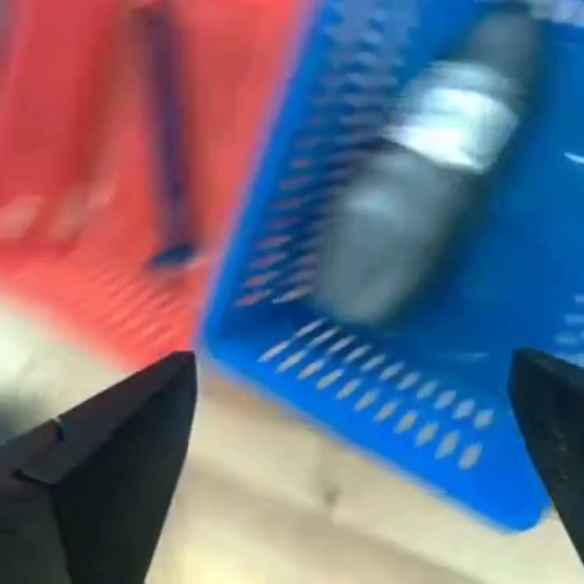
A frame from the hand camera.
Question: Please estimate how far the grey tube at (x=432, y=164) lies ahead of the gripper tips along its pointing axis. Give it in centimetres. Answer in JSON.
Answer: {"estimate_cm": 6.7}

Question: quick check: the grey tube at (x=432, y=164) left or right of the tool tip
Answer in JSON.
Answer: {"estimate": "right"}

